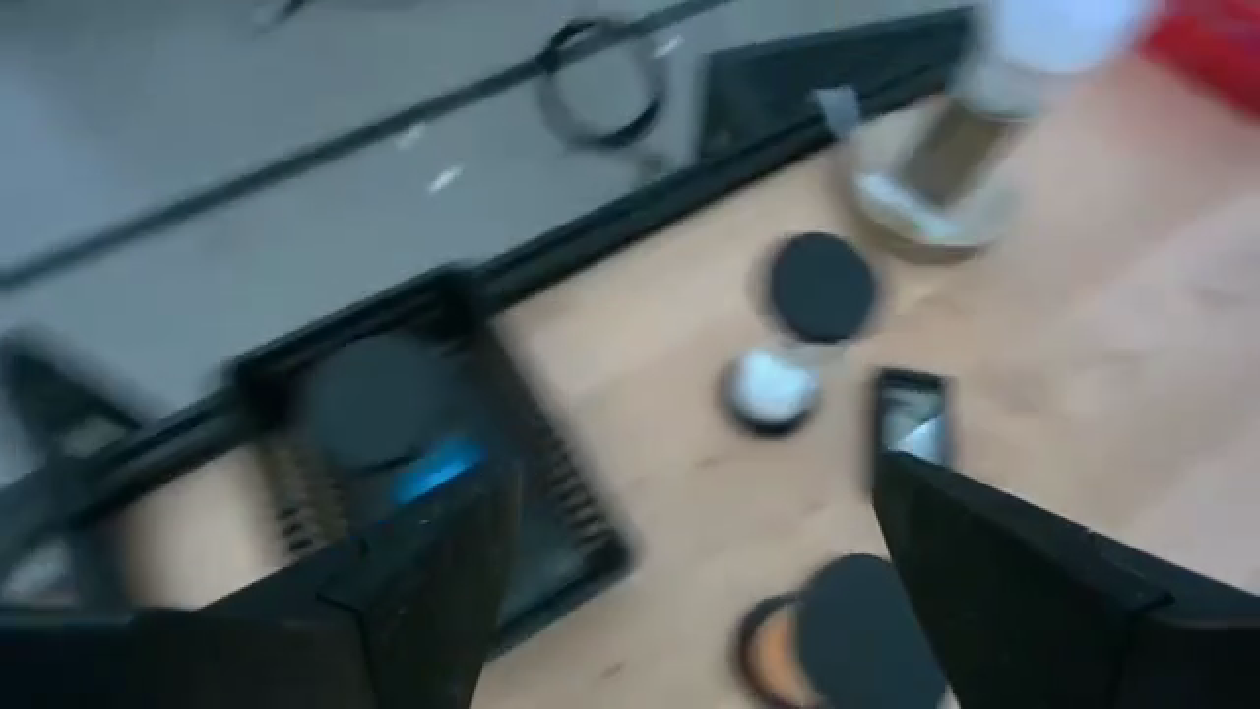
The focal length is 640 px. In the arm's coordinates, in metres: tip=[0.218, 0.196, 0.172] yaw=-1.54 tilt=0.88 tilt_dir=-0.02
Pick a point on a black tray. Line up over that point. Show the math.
Black tray: pixel (575, 548)
Spot straight below the gripper: (636, 628)
Gap right in the picture ≈ -0.027 m
Gap up in the picture ≈ 0.032 m
Picture right, in the arm's axes = (cos(yaw), sin(yaw)) = (cos(-1.54), sin(-1.54)) = (0.031, -1.000)
Picture up, in the arm's axes = (-sin(yaw), cos(yaw)) = (1.000, 0.031)
Move = gap right × picture right + gap up × picture up = -0.027 × (0.031, -1.000) + 0.032 × (1.000, 0.031) = (0.031, 0.028) m
New position = tip + move = (0.218, 0.196) + (0.031, 0.028) = (0.249, 0.224) m
Distance to move = √(0.031² + 0.028²) = 0.042 m
Already lined up (within 0.02 m)? 0.042 ≥ 0.02, so no
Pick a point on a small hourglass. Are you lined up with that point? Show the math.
Small hourglass: pixel (819, 276)
Spot straight below the gripper: (636, 628)
Gap right in the picture ≈ 0.059 m
Gap up in the picture ≈ 0.102 m
Picture right, in the arm's axes = (cos(yaw), sin(yaw)) = (cos(-1.54), sin(-1.54)) = (0.031, -1.000)
Picture up, in the arm's axes = (-sin(yaw), cos(yaw)) = (1.000, 0.031)
Move = gap right × picture right + gap up × picture up = 0.059 × (0.031, -1.000) + 0.102 × (1.000, 0.031) = (0.104, -0.056) m
New position = tip + move = (0.218, 0.196) + (0.104, -0.056) = (0.322, 0.140) m
Distance to move = √(0.104² + (-0.056)²) = 0.118 m
Lined up (within 0.02 m)? 0.118 ≥ 0.02, so no
